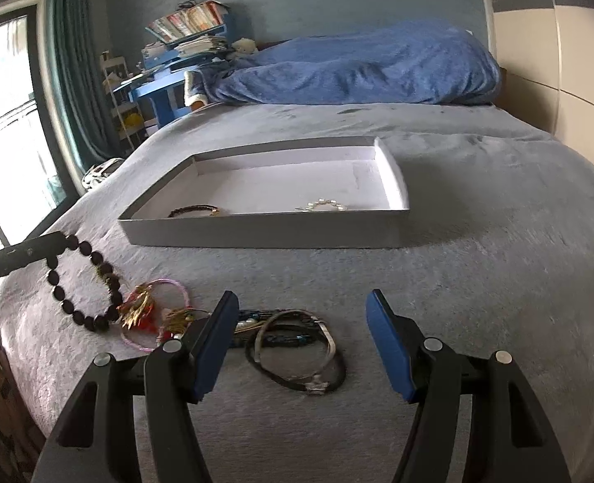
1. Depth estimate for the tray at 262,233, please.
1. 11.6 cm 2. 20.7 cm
2.
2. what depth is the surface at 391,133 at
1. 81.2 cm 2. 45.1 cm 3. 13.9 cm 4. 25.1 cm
2.
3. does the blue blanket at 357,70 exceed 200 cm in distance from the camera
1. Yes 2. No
2.
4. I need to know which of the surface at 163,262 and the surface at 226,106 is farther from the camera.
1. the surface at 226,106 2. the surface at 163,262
1.
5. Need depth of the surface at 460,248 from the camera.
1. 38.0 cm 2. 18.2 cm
2.
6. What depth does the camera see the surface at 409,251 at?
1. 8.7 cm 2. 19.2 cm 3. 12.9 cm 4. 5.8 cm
2.
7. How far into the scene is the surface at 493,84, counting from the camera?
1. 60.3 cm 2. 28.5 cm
1.
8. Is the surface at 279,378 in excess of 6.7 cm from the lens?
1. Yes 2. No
1.
